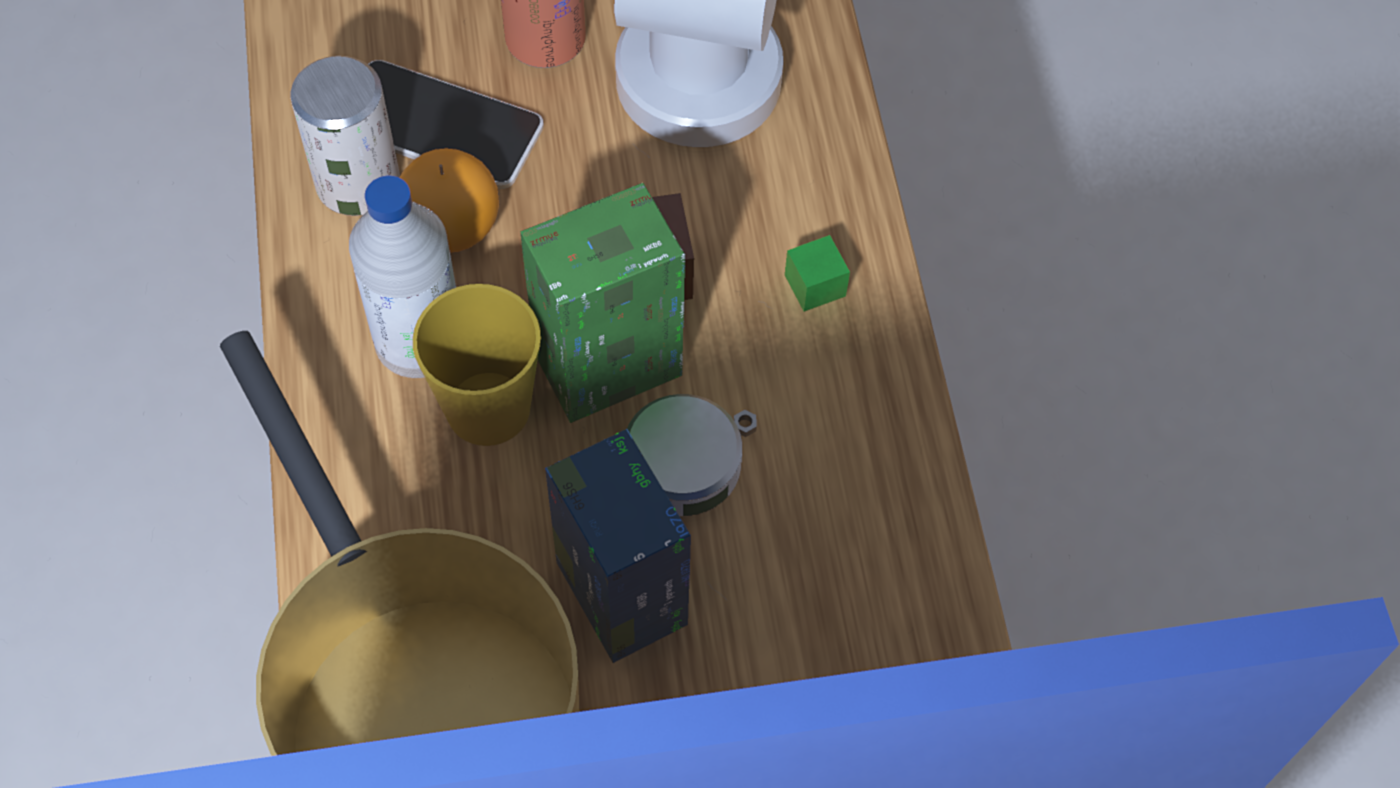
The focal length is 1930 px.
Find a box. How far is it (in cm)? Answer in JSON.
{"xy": [620, 544], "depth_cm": 120.4}
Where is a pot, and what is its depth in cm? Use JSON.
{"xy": [397, 619], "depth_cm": 133.8}
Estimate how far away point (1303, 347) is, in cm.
215.4
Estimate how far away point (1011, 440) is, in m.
2.092
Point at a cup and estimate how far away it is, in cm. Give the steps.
Position in the image: (478, 358)
Endpoints: (451, 290), (521, 429)
Size in the image = √((521 − 451)² + (429 − 290)²) = 156 px
Actual size ≈ 11.5 cm
Distance = focal length × actual size / size in the image = 1930 × 11.5 / 156 = 142.3 cm
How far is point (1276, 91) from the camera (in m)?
2.322
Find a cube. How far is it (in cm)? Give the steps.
Position in the image: (816, 273)
Endpoints: (806, 243), (827, 302)
Size in the image = √((827 − 806)² + (302 − 243)²) = 63 px
Actual size ≈ 4.8 cm
Distance = focal length × actual size / size in the image = 1930 × 4.8 / 63 = 147.0 cm
